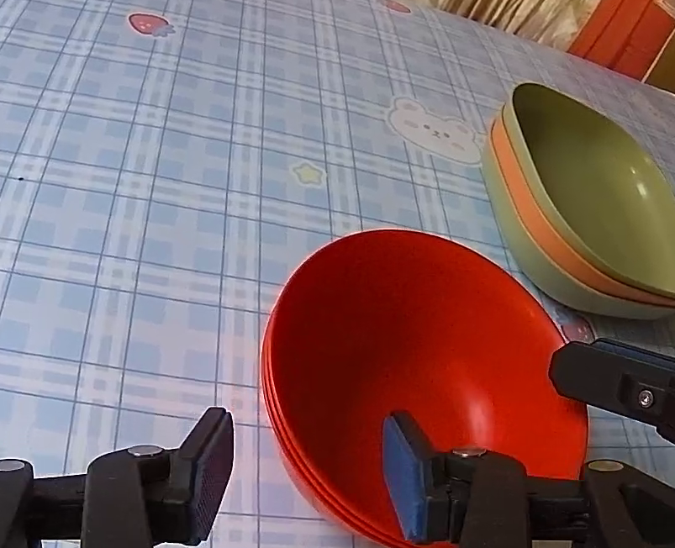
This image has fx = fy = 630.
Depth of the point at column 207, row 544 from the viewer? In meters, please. 0.193 meters
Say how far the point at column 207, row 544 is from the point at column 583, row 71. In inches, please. 21.7 inches
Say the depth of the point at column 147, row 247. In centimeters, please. 25.7 centimeters
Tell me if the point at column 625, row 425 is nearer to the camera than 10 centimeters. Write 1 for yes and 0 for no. 0
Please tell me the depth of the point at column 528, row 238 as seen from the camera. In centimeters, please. 30.6 centimeters
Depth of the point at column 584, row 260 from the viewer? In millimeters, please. 284 millimeters
